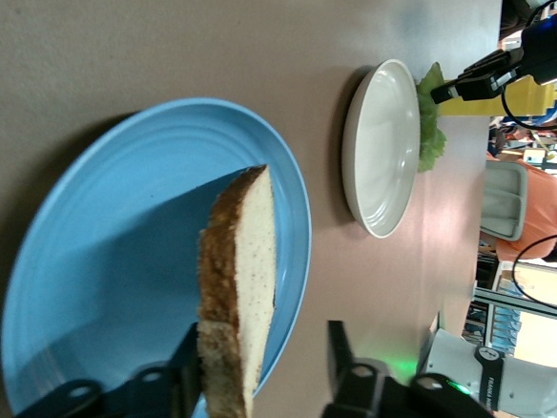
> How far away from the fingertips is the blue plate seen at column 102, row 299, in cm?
8.3 cm
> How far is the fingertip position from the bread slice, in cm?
5.3 cm
